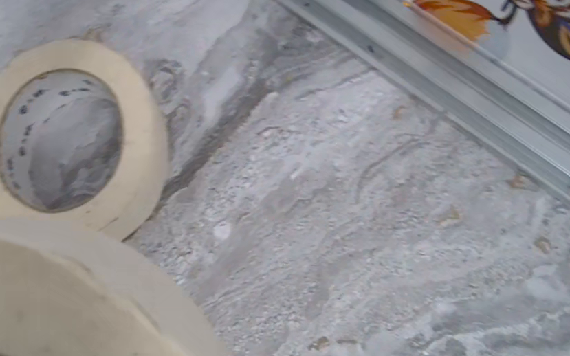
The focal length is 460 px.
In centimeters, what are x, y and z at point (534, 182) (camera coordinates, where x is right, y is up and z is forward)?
(13.2, -0.4, 28.0)

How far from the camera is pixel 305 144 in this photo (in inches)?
11.35

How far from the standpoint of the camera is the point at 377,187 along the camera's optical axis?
0.924 ft

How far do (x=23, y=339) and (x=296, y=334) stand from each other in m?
0.207

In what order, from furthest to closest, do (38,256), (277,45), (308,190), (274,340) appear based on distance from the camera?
(277,45), (308,190), (274,340), (38,256)

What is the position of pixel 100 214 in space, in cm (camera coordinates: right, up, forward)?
(-10.3, -1.9, 24.1)

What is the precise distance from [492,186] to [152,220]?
0.195m

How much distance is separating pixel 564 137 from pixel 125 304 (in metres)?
0.309

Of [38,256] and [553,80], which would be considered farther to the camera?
[553,80]

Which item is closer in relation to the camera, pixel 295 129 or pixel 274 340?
pixel 274 340

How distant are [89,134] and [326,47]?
16.0 centimetres

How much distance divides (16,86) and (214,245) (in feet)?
0.489

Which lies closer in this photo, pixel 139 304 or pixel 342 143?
pixel 139 304

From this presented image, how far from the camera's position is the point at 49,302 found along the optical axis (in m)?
0.069

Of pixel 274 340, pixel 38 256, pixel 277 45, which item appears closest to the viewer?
pixel 38 256

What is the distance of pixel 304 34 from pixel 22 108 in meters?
0.182

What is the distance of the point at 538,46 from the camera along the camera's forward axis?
31.6 centimetres

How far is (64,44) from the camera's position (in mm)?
266

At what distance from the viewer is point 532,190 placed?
0.916ft

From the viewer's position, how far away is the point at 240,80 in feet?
0.983

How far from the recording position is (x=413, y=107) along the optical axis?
0.961 ft

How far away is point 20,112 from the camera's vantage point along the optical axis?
0.271 metres

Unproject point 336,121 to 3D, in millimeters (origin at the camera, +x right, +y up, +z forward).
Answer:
(28, 30, 292)
